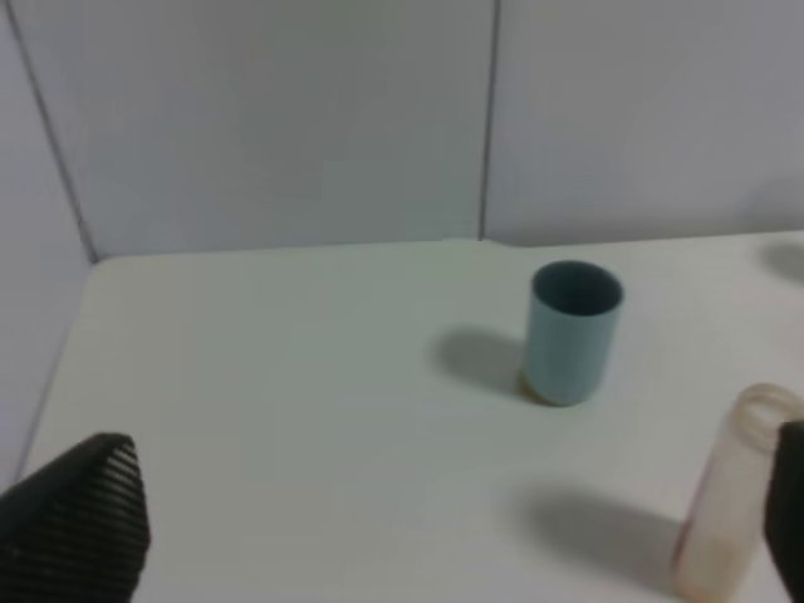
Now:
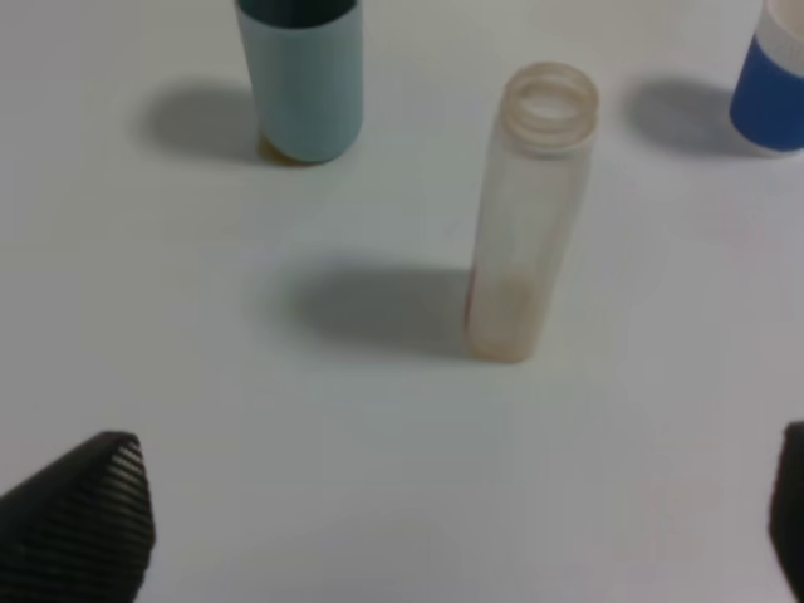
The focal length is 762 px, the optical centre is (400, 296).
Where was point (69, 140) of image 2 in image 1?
[380, 354]
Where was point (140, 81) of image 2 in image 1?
[434, 319]
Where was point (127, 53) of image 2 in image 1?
[427, 297]
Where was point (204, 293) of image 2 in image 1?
[463, 491]
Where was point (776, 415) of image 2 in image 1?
out of view
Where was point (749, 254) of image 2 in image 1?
out of view
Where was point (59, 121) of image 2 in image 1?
[375, 339]
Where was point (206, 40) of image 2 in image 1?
[485, 296]
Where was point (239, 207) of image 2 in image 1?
[496, 429]
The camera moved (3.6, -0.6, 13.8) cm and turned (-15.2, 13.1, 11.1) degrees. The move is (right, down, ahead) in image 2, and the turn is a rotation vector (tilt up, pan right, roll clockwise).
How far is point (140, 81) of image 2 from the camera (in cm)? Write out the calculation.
Match in image 1: (434, 319)
Lens distortion: small
Without the rotation = (434, 319) rotated by (15.2, -13.1, -11.1) degrees = (240, 123)
Parallax in x = 240 - 140 = 100 px
Pixels from centre = 240 - 400 = -160 px
Depth = (focal length * move right - pixels from centre * move ahead) / parallax = (762 * 3.6 - (-160) * 13.8) / 100 = (2743.2 - (-2208)) / 100 = 4951.2 / 100 = 49.5 cm
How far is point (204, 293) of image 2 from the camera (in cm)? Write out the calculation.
Match in image 1: (463, 491)
Lens distortion: small
Without the rotation = (463, 491) rotated by (15.2, -13.1, -11.1) degrees = (305, 287)
Parallax in x = 305 - 204 = 101 px
Pixels from centre = 305 - 400 = -95 px
Depth = (focal length * move right - pixels from centre * move ahead) / parallax = (762 * 3.6 - (-95) * 13.8) / 101 = (2743.2 - (-1311)) / 101 = 4054.2 / 101 = 40.1 cm
